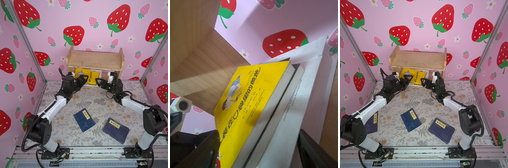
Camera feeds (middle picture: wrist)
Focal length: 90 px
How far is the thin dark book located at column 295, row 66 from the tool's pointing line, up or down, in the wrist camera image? 0.046 m up.
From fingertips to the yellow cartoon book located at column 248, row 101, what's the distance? 0.057 m.
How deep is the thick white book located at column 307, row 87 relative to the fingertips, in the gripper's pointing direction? 0.033 m.
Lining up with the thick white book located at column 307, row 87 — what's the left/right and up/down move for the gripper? 0.058 m to the right / 0.033 m up.
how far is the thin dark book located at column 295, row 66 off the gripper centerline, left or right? 0.053 m to the right.
